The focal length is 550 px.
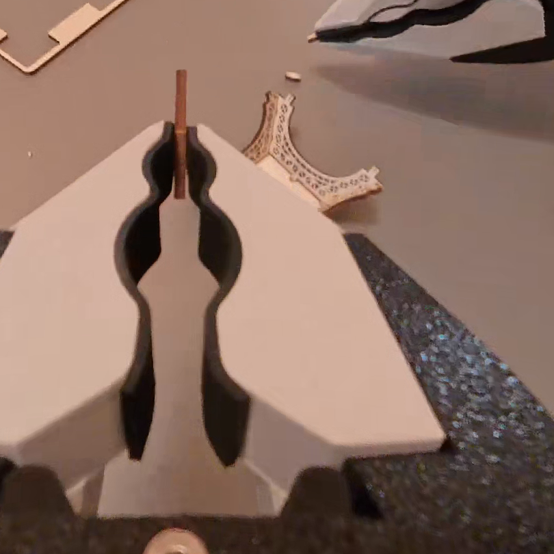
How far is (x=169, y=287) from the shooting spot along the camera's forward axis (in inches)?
9.77

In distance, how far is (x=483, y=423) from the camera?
2.99 inches

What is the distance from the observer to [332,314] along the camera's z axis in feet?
0.282

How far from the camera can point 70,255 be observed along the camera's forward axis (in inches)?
3.44

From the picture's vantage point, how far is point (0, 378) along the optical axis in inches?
2.71
